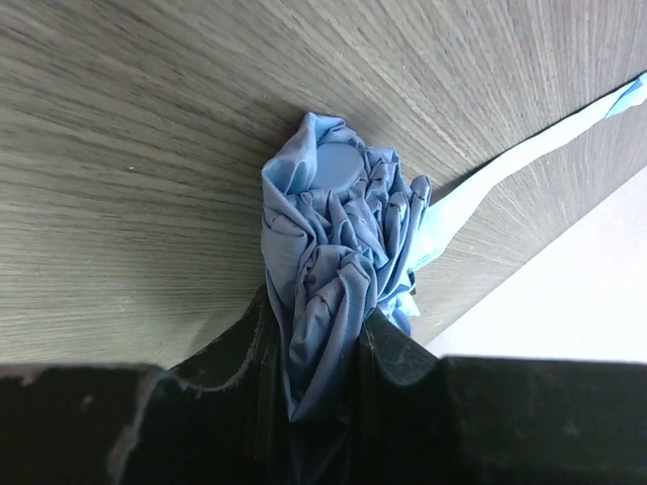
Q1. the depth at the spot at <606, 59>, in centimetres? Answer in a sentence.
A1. In this image, the depth of the spot at <606, 59> is roughly 19.3cm.

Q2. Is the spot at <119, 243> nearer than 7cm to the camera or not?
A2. no

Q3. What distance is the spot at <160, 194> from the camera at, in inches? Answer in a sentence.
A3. The spot at <160, 194> is at a depth of 3.9in.

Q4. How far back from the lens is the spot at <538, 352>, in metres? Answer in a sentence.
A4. The distance from the camera to the spot at <538, 352> is 0.661m.

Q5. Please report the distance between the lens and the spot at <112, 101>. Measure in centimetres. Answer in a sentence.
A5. The camera is separated from the spot at <112, 101> by 7.5cm.

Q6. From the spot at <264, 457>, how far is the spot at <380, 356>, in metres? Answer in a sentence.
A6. A string stretched from the spot at <264, 457> to the spot at <380, 356> would measure 0.030m.

